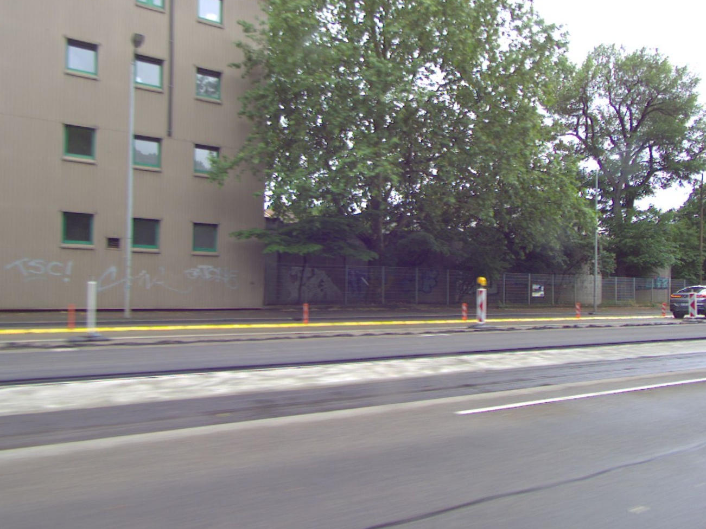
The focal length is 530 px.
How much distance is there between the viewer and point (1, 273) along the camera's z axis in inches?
860

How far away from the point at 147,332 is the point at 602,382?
1015cm

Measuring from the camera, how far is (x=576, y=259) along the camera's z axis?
4087cm

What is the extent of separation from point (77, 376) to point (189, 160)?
19.7 meters

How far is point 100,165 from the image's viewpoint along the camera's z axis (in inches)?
939

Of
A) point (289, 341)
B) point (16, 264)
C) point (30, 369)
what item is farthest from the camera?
point (16, 264)

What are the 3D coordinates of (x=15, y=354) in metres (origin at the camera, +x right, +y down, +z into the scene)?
(-5.61, 1.44, 8.77)

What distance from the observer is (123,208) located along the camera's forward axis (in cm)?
2433

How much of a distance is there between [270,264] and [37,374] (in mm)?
22652

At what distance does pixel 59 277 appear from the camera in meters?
22.9

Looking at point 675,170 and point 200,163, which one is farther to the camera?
point 675,170

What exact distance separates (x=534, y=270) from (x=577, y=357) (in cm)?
3212

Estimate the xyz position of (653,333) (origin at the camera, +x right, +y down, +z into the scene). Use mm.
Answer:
(8793, 1937, 15683)

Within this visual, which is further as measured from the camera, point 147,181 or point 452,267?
point 452,267

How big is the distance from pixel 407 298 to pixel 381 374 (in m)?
25.3

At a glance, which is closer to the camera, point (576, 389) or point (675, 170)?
point (576, 389)

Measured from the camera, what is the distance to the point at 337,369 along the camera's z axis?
29.2 feet

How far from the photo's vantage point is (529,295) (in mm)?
44489

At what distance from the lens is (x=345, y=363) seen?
9526 millimetres

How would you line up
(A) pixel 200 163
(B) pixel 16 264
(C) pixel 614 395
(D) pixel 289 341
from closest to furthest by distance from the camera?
(C) pixel 614 395 → (D) pixel 289 341 → (B) pixel 16 264 → (A) pixel 200 163

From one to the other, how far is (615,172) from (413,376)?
4864 cm

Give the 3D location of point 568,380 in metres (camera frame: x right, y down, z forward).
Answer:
(3.31, 1.72, 8.19)

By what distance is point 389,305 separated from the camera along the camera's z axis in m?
30.0
